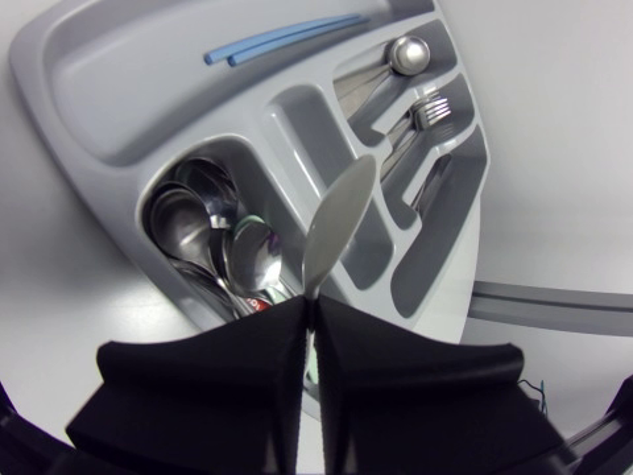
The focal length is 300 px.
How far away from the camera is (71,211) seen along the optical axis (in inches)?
4.01

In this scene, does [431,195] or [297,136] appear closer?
[297,136]

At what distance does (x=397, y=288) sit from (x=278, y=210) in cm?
14.8

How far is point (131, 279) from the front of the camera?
124mm

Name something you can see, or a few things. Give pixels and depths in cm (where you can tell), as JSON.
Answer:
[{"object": "spoon", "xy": [338, 217]}, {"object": "drawer organizer", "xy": [78, 119], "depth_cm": 9.8}]

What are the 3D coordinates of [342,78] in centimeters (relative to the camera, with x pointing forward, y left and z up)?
(20.8, -2.0, 12.2)

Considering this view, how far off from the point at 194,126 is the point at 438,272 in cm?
22.0

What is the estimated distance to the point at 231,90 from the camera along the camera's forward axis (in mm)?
150

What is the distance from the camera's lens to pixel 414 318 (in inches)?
8.91

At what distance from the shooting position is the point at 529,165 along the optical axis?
486 mm

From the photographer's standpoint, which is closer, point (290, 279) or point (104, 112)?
point (104, 112)

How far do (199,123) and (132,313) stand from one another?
3.78 inches

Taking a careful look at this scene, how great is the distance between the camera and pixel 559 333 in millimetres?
661

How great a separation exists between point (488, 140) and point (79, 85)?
640mm

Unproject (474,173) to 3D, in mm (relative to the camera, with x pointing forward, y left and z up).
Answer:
(321, -191, 75)

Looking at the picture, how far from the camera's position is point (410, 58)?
25.9 centimetres

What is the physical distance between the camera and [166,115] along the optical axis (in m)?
0.129

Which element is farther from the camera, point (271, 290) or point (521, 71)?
point (521, 71)
